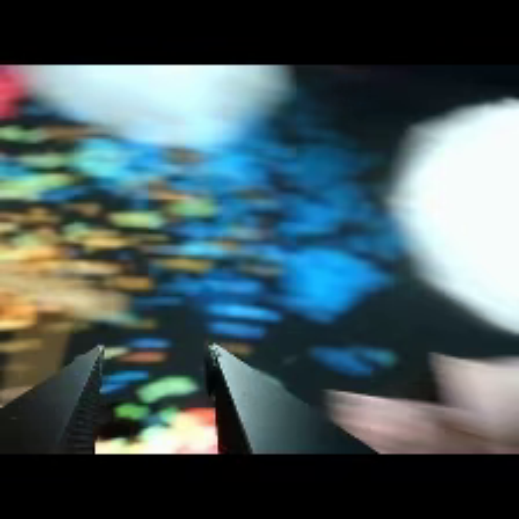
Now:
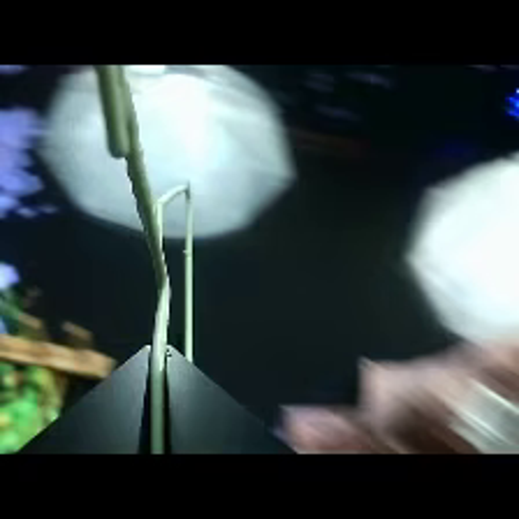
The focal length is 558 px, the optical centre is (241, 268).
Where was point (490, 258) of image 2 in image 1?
out of view
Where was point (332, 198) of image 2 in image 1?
[388, 118]
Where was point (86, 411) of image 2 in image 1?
on the gripper
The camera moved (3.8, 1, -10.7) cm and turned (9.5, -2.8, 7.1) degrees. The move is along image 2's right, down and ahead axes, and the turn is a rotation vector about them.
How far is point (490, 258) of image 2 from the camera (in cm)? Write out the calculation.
Same point in image 1: out of view, so can't triangulate
Depth by eye ≈ 53.6 cm
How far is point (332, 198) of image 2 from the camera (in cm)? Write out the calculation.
Same point in image 1: (388, 118)
Lens distortion: small
With the camera's turn undone = (388, 118) rotated by (-9.5, 2.8, -7.1) degrees = (398, 194)
Shift in x = 398 - 332 = 66 px
Pixels from centre = 398 - 241 = 157 px
Depth = (focal length · move right - pixels from centre · move ahead) / shift = (558 · 3.8 - 157 · (-10.7)) / 66 = (2120.4 - (-1679.9)) / 66 = 3800.3 / 66 = 57.6 cm
